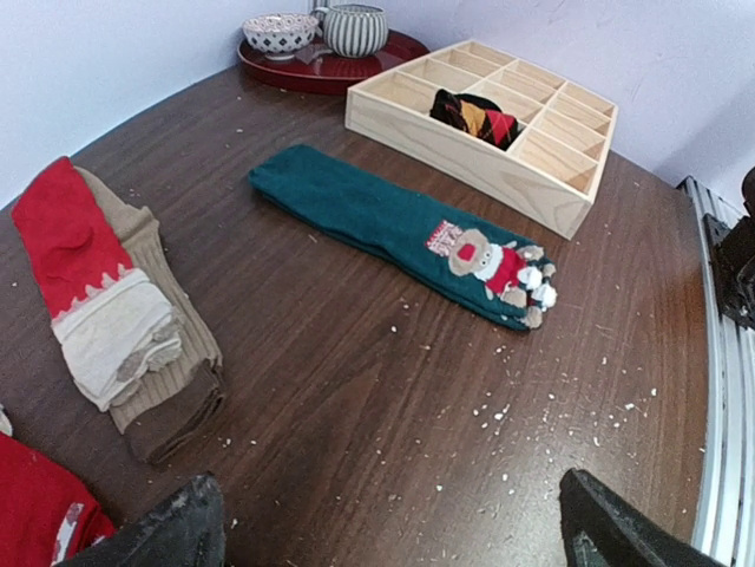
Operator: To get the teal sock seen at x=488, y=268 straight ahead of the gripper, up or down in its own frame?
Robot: Down.
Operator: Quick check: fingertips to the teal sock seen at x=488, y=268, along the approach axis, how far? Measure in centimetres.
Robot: 21.9 centimetres.
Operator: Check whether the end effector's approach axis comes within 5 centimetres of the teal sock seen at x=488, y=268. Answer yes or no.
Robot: No.
